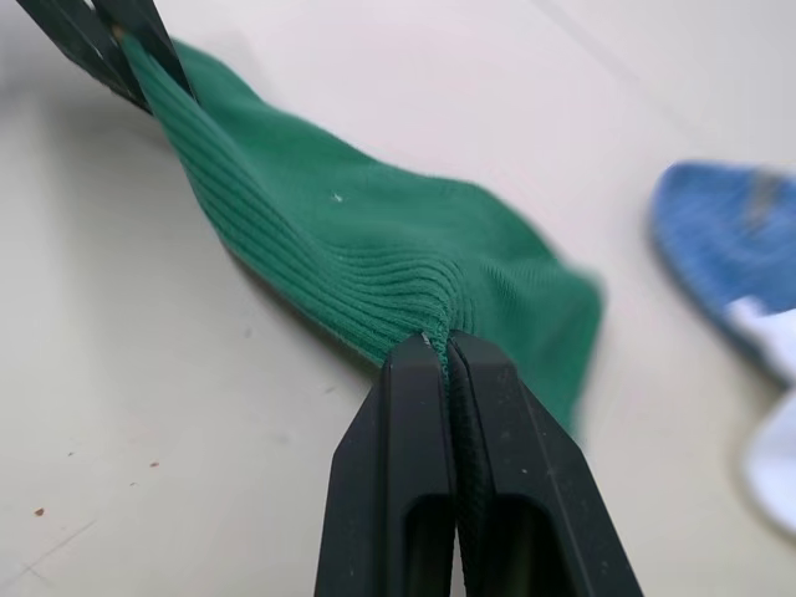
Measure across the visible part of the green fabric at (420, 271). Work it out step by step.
True span ≈ 13.5 cm
Endpoints: (176, 152), (589, 354)
Apparent span = √((589 − 176)² + (354 − 152)²) = 460 px
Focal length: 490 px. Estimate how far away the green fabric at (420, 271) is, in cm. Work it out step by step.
Distance = focal length × true span / apparent span = 490 × 13.5 / 460 = 14.4 cm
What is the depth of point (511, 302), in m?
0.132
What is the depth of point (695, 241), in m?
0.167
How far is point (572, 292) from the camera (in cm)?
14.7
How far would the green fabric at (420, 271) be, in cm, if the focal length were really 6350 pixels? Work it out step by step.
Distance = focal length × true span / apparent span = 6350 × 13.5 / 460 = 186.4 cm
